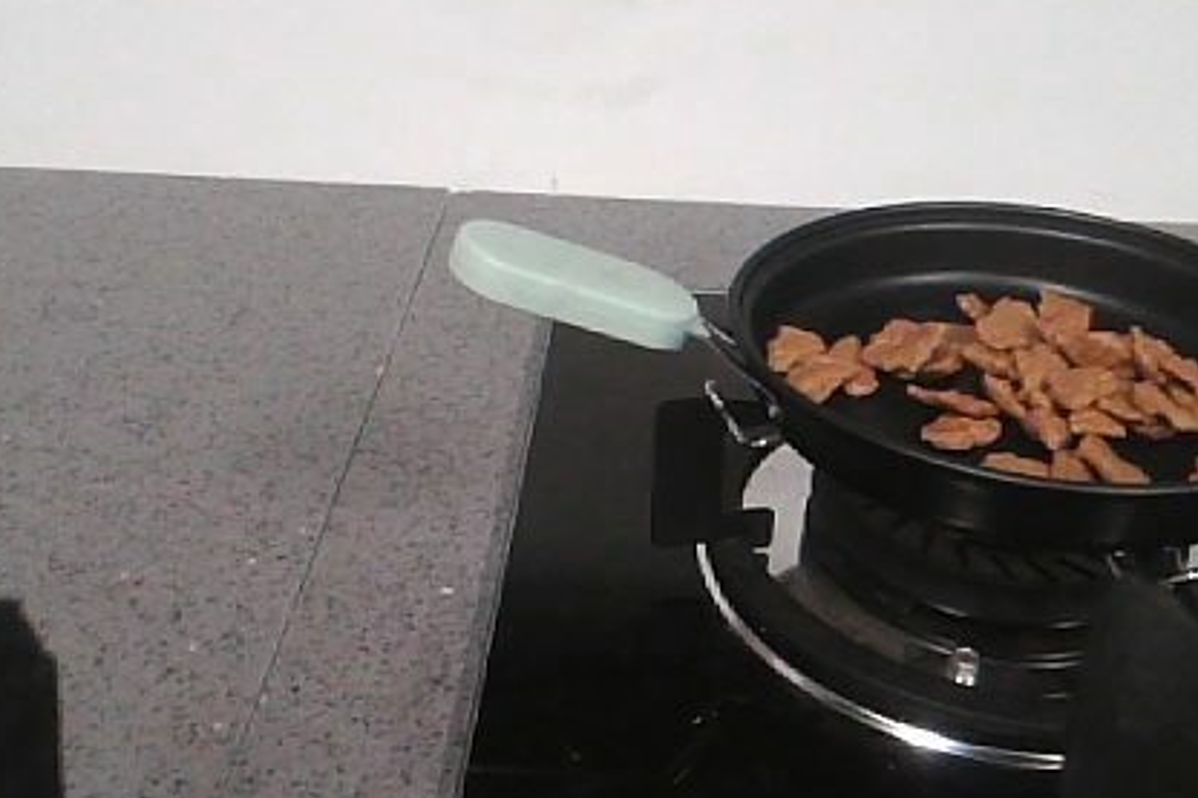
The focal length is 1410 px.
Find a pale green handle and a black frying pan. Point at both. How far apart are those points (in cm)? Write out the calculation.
Pale green handle: pixel (588, 289), depth ≈ 34.8 cm
Black frying pan: pixel (856, 269), depth ≈ 45.2 cm
Gap in the image plane ≈ 8.6 cm
Depth gap = 45.2 − 34.8 = 10.4 cm
Straight-line distance = √(gap in the image plane² + depth gap²) = √(8.6² + 10.4²) = 13.5 cm
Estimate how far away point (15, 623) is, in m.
0.092
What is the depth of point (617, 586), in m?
0.427
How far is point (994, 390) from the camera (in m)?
0.384
